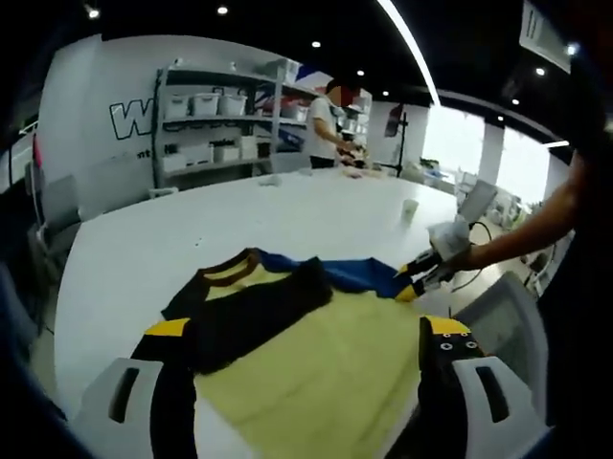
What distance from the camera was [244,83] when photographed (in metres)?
2.21

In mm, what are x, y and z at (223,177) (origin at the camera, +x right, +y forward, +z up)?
(-1252, 2688, 748)

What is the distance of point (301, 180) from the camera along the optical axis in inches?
50.20

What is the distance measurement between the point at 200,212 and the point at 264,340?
23.20 inches

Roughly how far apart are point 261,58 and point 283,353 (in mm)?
3699

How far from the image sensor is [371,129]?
516.5 centimetres

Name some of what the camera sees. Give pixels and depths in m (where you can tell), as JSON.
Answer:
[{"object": "blue strip", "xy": [354, 273]}, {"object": "black sleeve", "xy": [260, 320], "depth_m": 0.303}]

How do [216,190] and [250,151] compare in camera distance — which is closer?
[216,190]

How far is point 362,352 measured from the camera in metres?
0.26

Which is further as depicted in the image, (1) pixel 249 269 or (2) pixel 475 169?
(2) pixel 475 169

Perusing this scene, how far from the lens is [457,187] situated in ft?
14.21

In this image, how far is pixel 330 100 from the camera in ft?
5.58

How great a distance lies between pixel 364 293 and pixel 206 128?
285.8 centimetres

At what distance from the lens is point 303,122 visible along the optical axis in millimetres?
2822

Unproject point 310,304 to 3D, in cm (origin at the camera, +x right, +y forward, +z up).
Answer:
(0.1, 35.0, -13.6)

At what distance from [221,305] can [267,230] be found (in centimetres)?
31.5

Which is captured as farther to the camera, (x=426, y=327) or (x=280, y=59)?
(x=280, y=59)

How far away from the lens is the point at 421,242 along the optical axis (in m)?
0.62
